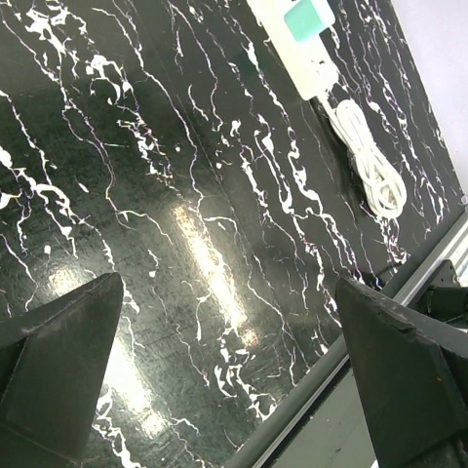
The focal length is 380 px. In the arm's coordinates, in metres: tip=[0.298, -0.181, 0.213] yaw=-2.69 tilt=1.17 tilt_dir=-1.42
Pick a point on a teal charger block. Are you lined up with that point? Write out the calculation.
Teal charger block: at (309, 17)
Where the gripper would land if lowered vertically: (90, 300)
Offset right in the image: about 0.195 m
Offset up in the image: about 0.326 m
Image right, in the arm's axes = (cos(yaw), sin(yaw)) = (cos(-2.69), sin(-2.69)) = (-0.900, -0.436)
Image up, in the arm's axes = (-sin(yaw), cos(yaw)) = (0.436, -0.900)
Move = offset right * image right + offset up * image up = 0.195 * (-0.900, -0.436) + 0.326 * (0.436, -0.900) = (-0.033, -0.378) m
Target = tip + move = (0.298, -0.181) + (-0.033, -0.378) = (0.265, -0.559) m
Length of the move = sqrt((-0.033)^2 + (-0.378)^2) = 0.379 m
Lined up (within 0.02 m)? 0.379 >= 0.02, so no
